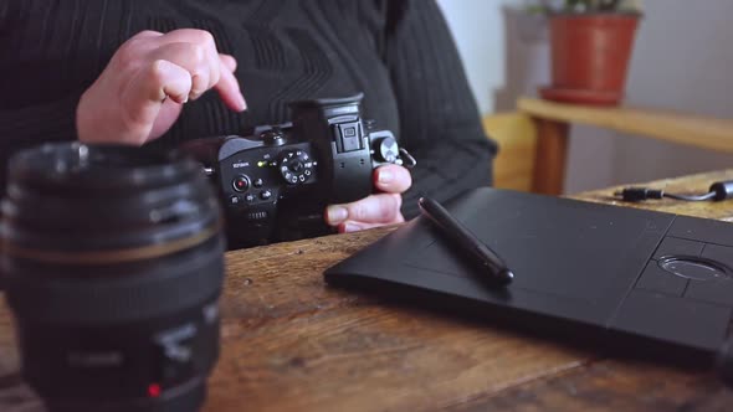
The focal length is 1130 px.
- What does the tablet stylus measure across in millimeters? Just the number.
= 11
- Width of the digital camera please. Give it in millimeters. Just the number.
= 132
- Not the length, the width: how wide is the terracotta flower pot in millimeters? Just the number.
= 139
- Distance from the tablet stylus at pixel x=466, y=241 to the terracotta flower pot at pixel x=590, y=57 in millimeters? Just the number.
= 924
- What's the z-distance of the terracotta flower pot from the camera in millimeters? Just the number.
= 1588
